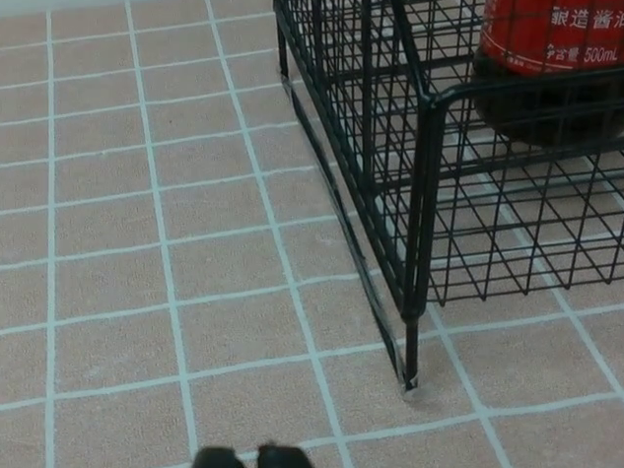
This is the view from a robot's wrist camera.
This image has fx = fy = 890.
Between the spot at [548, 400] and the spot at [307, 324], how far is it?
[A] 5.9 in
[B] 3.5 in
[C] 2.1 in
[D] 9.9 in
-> B
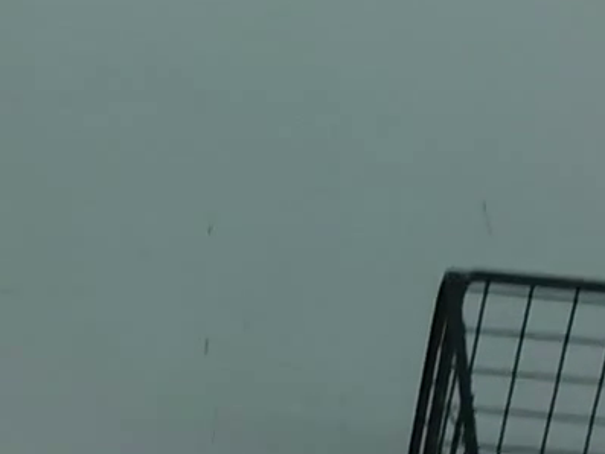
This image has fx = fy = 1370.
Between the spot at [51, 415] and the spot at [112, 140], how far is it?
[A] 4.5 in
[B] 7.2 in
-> A
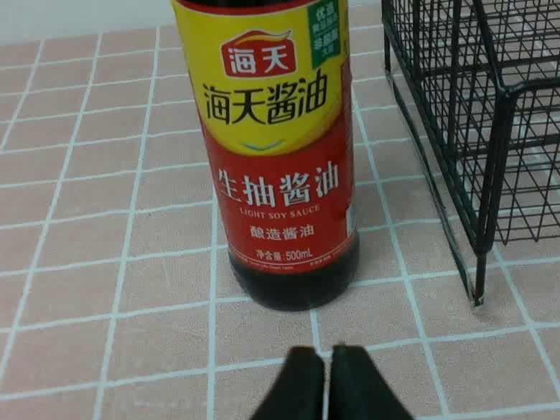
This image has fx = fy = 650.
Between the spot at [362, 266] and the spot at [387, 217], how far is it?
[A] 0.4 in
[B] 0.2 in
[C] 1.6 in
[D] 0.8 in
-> C
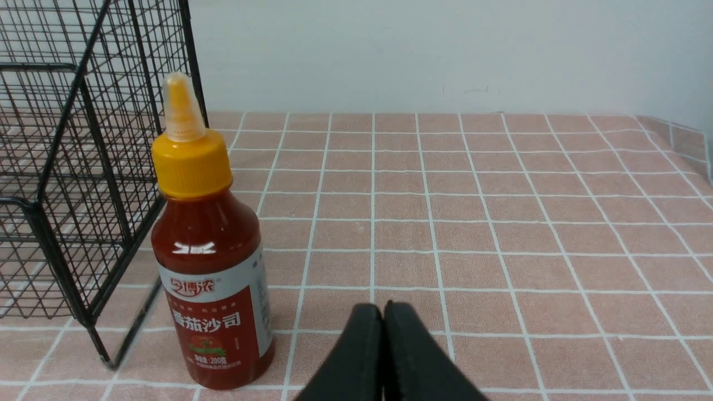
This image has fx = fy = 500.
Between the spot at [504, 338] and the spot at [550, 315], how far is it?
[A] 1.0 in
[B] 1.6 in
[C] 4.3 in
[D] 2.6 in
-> B
